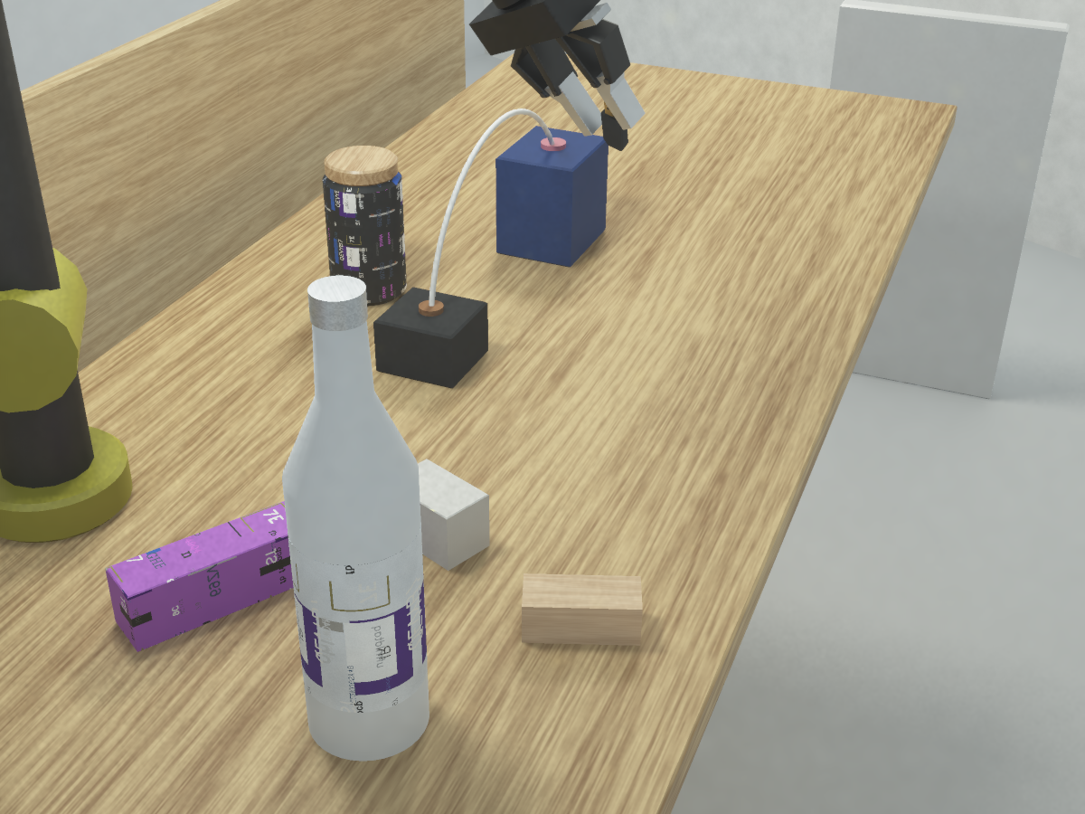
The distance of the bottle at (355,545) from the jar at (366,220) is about 0.60 meters.
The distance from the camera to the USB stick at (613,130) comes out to 1.00 meters.
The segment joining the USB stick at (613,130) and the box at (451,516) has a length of 0.30 meters.
